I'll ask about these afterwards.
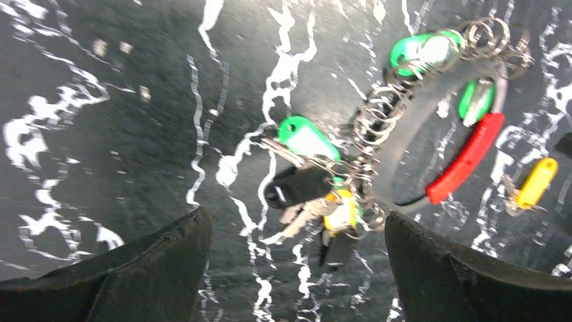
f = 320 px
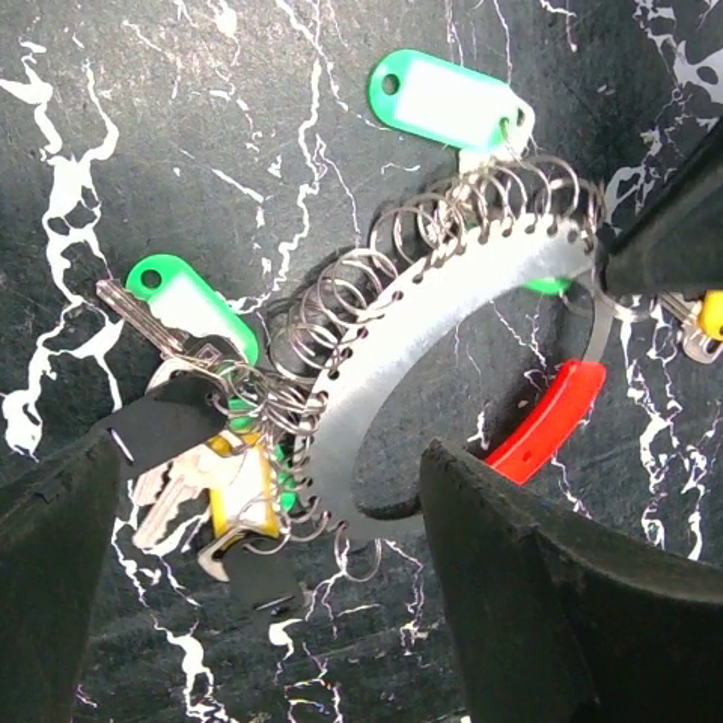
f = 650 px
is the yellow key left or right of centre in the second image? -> Right
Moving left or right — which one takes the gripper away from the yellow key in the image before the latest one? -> Left
